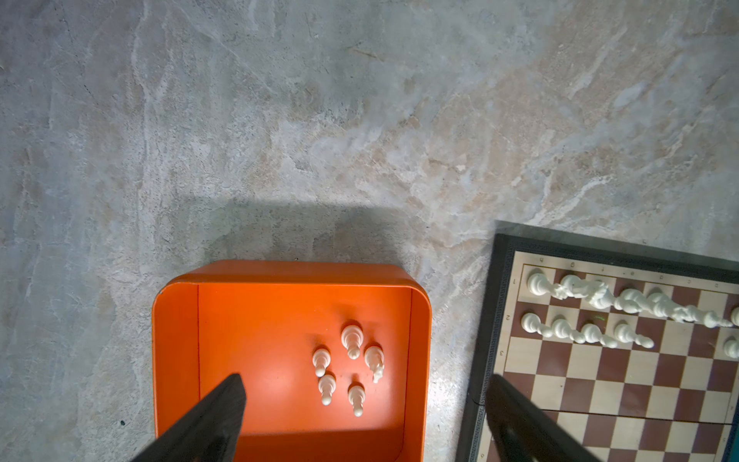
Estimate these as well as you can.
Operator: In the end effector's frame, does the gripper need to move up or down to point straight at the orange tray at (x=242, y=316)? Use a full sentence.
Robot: To aim directly at the orange tray at (x=242, y=316), the end effector must shift, in its own frame, down.
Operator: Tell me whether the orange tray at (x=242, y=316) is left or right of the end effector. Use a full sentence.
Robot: For alignment with the orange tray, the direction of travel is left.
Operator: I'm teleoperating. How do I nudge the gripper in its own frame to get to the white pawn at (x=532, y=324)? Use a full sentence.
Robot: The hand-frame displacement from the fingertips to the white pawn at (x=532, y=324) is 14.7 centimetres to the right, 7.6 centimetres down and 10.6 centimetres forward.
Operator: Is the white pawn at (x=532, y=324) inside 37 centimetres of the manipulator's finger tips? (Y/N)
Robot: Y
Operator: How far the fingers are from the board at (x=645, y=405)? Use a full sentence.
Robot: The separation between the fingertips and the board measures 33.4 centimetres.
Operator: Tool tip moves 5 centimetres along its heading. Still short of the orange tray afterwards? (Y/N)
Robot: Y
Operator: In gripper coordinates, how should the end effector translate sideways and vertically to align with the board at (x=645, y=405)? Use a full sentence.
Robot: The alignment correction needed for the board at (x=645, y=405) in the tool frame is 27.7 centimetres to the right and 16.2 centimetres down.
